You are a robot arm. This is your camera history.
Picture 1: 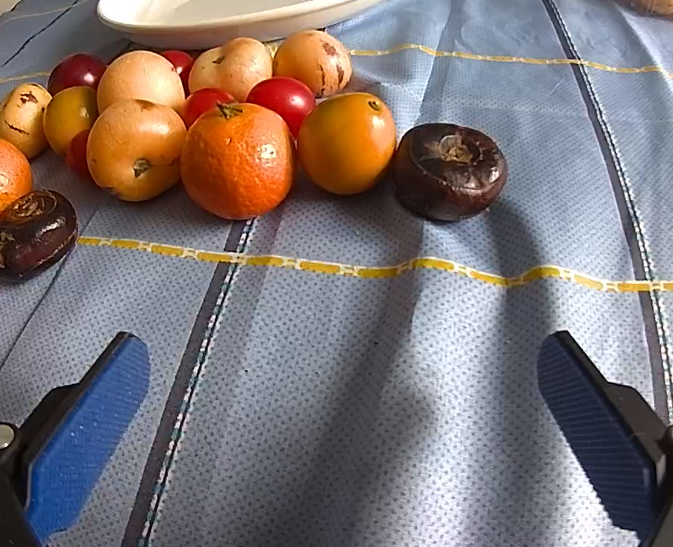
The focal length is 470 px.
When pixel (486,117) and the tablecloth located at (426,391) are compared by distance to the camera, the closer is the tablecloth located at (426,391).
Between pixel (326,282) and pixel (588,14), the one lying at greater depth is pixel (588,14).
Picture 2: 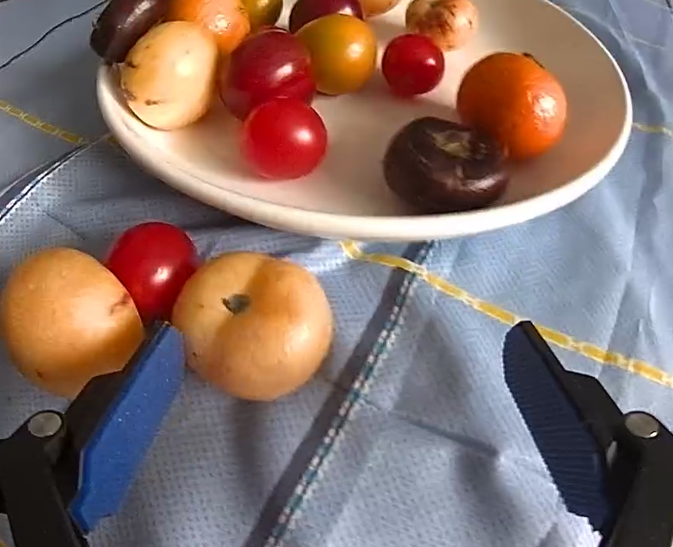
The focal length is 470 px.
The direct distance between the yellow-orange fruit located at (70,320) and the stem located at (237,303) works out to 1.7 inches.
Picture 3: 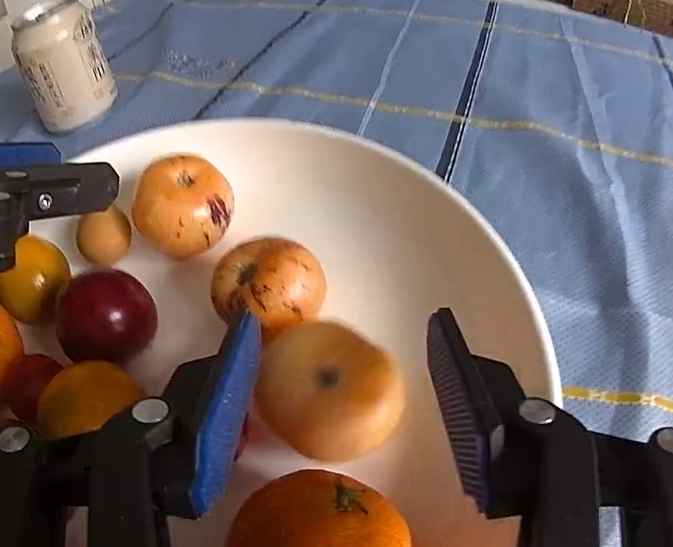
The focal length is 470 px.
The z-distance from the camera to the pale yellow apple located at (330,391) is 5.1 inches.
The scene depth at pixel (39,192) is 5.1 inches.
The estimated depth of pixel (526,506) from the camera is 2.6 inches.
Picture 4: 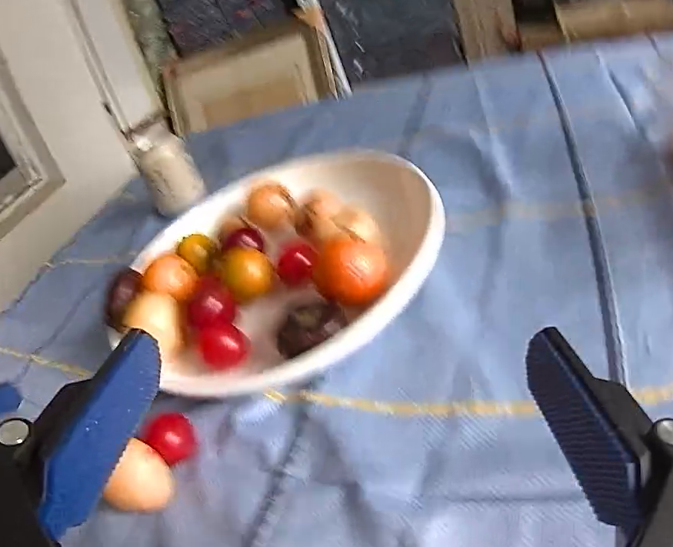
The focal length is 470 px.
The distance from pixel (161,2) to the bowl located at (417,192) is 64.8 inches.
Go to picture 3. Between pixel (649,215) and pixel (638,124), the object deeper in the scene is pixel (638,124).
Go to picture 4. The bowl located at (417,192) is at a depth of 13.3 inches.
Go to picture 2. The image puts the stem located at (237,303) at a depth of 4.8 inches.
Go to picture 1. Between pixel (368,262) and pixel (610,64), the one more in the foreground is pixel (368,262).
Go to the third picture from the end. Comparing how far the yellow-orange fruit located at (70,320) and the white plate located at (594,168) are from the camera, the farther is the white plate.
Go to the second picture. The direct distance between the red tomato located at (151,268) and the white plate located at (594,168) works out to 5.8 inches.
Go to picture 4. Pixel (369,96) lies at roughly 25.4 inches from the camera.
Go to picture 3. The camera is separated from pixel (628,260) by 7.4 inches.
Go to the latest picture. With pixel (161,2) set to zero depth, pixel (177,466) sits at -48.1 inches.
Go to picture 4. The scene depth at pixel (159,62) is 61.2 inches.
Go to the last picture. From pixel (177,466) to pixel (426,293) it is 7.4 inches.
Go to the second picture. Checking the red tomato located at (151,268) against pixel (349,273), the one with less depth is the red tomato located at (151,268).
